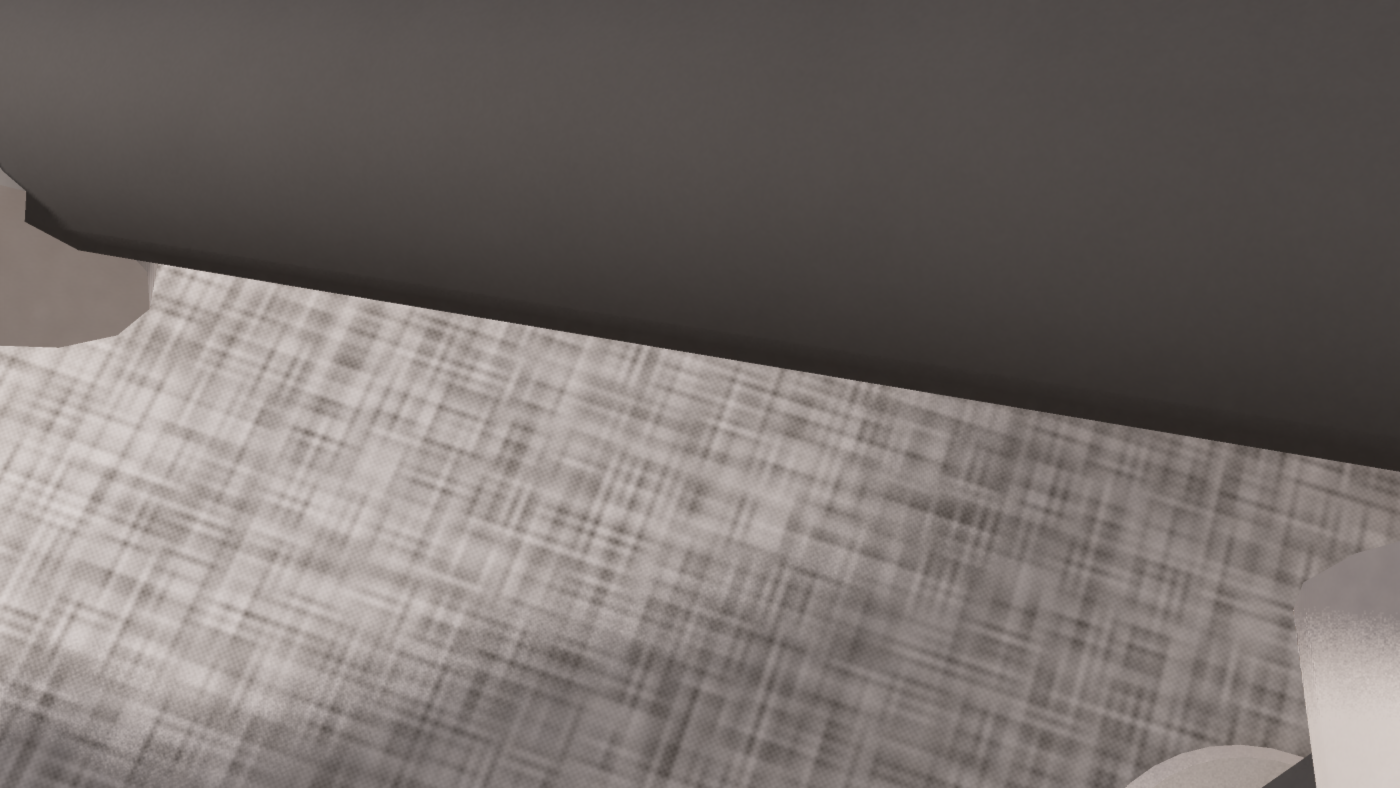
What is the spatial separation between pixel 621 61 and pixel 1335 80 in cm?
8.5

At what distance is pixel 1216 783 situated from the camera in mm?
411

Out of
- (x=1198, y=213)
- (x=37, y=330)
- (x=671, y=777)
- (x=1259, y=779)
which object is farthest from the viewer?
(x=671, y=777)

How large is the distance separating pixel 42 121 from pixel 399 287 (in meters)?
0.07

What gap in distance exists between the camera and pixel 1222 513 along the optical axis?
479mm

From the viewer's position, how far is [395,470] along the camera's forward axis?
1.570 ft

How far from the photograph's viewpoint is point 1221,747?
1.371 ft

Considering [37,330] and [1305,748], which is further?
[1305,748]

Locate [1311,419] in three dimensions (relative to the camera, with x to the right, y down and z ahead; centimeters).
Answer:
(6.0, 0.2, 16.6)

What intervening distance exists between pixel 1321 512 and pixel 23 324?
0.34 meters

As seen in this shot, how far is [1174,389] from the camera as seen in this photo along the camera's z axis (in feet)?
0.57

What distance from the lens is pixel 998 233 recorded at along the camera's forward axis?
0.18 meters

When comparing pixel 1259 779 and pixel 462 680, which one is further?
pixel 462 680

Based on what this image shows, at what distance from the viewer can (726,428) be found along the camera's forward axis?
0.49 metres

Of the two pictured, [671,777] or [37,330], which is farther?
[671,777]

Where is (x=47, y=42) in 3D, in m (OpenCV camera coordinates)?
(-0.106, -0.057, 0.277)

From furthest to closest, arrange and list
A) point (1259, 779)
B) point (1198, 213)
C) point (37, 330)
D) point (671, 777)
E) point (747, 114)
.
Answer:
point (671, 777)
point (1259, 779)
point (37, 330)
point (747, 114)
point (1198, 213)

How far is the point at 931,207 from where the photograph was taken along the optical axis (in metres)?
0.18

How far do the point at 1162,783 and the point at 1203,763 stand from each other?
12mm

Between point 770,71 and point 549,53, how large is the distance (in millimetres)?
34

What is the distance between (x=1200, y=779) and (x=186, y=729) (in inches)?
10.10

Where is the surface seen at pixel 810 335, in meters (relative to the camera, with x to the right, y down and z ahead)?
(0.013, -0.007, 0.200)

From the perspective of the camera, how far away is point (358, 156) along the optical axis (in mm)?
233
